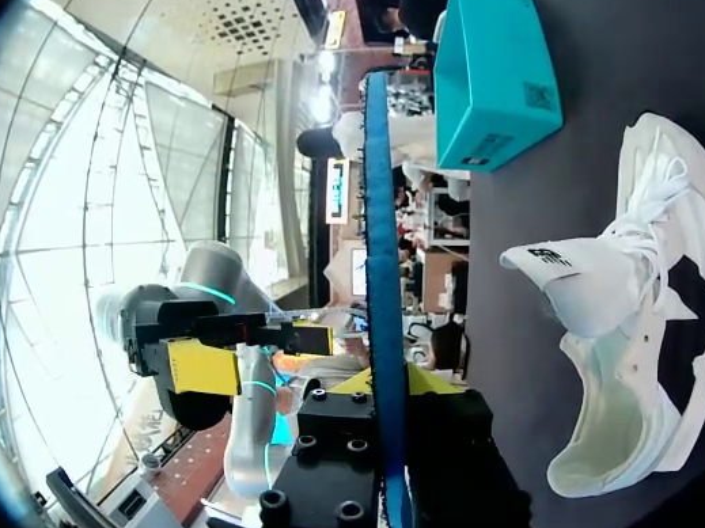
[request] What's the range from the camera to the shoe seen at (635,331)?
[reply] The depth is 0.09 m.
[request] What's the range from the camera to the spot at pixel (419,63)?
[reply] The depth is 4.34 m.
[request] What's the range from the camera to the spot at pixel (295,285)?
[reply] The depth is 6.82 m.
